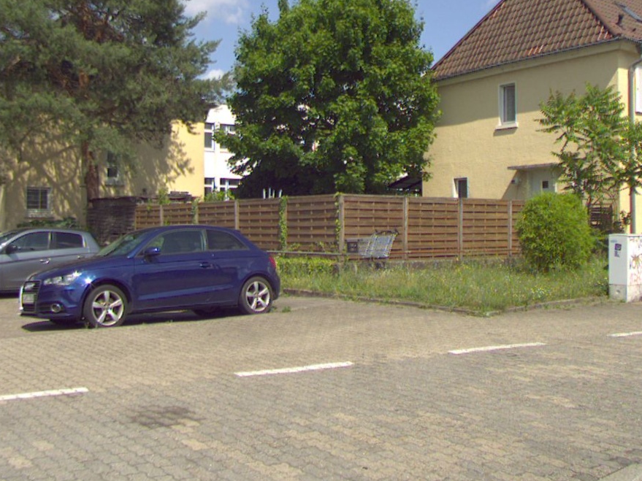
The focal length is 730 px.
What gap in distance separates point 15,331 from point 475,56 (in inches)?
790

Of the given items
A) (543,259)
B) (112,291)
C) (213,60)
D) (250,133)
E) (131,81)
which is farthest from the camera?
(250,133)

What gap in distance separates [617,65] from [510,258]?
7410 millimetres

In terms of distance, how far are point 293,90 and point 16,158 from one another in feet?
32.4

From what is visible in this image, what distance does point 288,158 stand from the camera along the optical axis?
25716 millimetres

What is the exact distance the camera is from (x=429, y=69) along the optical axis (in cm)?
2648

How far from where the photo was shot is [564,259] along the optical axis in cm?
1518

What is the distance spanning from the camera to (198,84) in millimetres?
20966

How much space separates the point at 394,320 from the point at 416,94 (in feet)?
53.7

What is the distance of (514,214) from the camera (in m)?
18.7

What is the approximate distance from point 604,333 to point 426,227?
7.85 m

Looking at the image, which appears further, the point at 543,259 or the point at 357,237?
the point at 543,259

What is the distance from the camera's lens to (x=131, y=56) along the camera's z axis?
2087 cm

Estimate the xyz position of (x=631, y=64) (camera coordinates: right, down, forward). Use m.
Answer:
(8.97, -4.92, 21.59)

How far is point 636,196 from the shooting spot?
21.7 meters

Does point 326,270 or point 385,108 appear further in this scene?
point 385,108

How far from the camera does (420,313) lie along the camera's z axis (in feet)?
34.2

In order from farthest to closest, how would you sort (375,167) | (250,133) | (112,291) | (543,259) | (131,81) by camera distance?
(250,133), (375,167), (131,81), (543,259), (112,291)

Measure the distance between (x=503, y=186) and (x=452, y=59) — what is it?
203 inches

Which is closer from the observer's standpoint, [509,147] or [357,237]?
[357,237]

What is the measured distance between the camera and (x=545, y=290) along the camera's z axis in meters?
11.3

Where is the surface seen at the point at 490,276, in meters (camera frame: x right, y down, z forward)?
(3.25, 0.67, 14.40)

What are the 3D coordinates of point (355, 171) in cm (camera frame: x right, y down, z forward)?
(108, -215, 2349)
